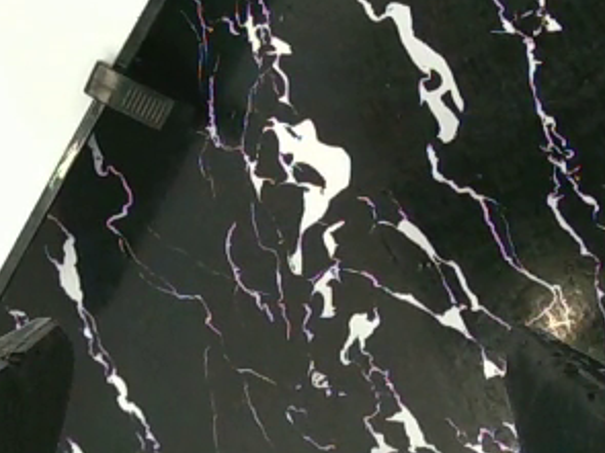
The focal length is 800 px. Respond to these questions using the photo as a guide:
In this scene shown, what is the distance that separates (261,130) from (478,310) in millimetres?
105

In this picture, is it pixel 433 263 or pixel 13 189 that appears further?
pixel 13 189

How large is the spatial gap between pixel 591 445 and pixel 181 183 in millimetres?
234

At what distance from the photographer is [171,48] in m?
0.32

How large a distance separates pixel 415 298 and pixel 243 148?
0.287 feet

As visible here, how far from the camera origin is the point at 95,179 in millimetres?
339

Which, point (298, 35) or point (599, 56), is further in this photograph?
point (298, 35)

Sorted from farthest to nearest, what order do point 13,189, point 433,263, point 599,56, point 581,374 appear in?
point 13,189, point 433,263, point 599,56, point 581,374

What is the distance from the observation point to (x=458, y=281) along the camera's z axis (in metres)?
0.27

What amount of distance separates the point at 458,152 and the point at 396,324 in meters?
0.06

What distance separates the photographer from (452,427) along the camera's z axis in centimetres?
27.3

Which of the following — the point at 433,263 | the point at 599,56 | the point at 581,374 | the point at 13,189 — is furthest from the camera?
the point at 13,189

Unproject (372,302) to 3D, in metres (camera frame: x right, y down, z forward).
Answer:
(0.025, 0.027, 0.285)

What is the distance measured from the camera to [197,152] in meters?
0.32

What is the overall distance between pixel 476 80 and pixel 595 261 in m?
0.07

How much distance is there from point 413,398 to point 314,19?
140mm

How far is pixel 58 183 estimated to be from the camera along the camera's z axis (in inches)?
11.95

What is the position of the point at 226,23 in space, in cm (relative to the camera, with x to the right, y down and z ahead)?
(-2.9, -7.8, 30.8)

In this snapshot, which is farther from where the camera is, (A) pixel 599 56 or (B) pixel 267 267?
(B) pixel 267 267

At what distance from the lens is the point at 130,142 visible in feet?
1.08

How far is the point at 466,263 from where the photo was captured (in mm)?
269

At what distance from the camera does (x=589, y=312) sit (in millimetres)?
252

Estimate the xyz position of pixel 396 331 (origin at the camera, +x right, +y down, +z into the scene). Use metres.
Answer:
(0.033, 0.037, 0.281)
